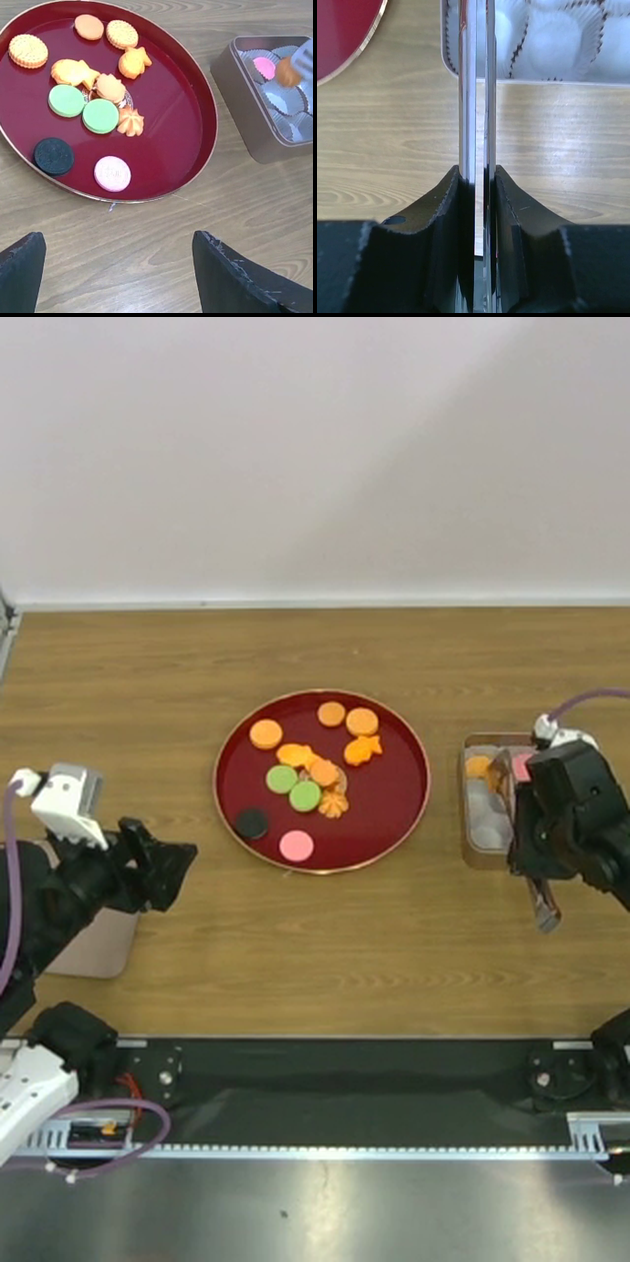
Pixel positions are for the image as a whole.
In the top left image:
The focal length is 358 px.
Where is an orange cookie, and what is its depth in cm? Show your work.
Pixel: (288, 72)
Edges: (280, 61), (293, 86)
Apparent size = sqrt((293 - 280)^2 + (86 - 61)^2) = 28 px
True size ≈ 3.8 cm
Distance from the camera = focal length * true size / apparent size = 358 * 3.8 / 28 = 48.6 cm
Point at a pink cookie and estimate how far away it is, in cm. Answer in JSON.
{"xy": [265, 68], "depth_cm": 56.6}
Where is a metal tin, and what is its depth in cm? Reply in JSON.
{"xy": [242, 100], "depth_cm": 51.1}
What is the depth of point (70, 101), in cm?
43.1
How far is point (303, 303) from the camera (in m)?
0.076
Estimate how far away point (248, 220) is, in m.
0.471
